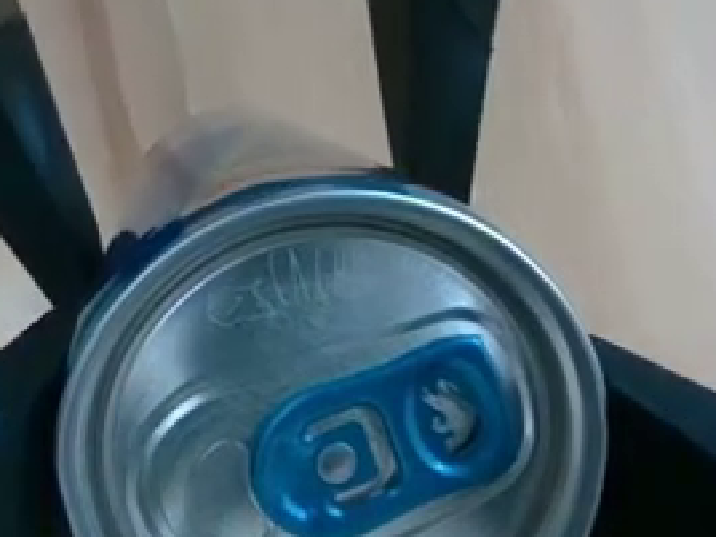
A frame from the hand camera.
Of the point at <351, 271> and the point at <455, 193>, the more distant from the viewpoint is the point at <455, 193>.
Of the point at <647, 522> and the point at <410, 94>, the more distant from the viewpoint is the point at <410, 94>.
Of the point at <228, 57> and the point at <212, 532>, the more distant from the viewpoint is the point at <228, 57>.
